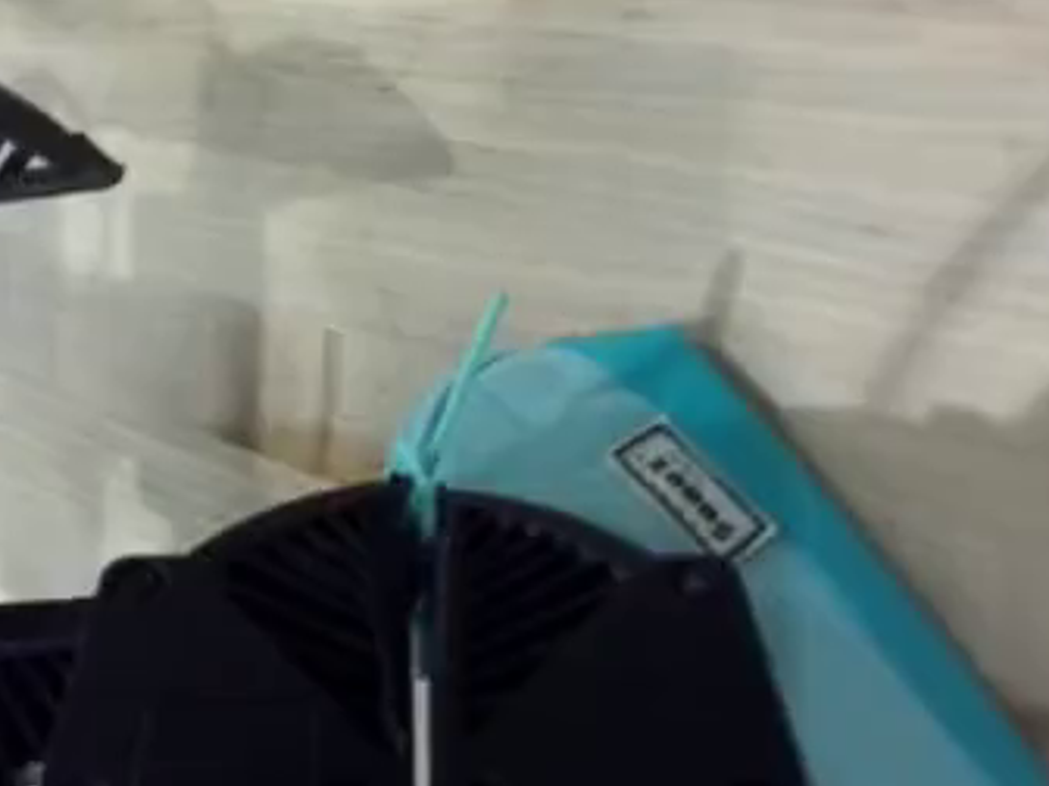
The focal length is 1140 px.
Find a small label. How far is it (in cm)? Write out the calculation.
Pixel: (657, 456)
Endpoints: (634, 437), (751, 550)
Apparent size = √((751 − 634)² + (550 − 437)²) = 163 px
Actual size ≈ 3.3 cm
Depth = focal length × actual size / apparent size = 1140 × 3.3 / 163 = 23.1 cm
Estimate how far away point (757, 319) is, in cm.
27.0
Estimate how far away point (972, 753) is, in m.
0.223
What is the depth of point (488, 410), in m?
0.246
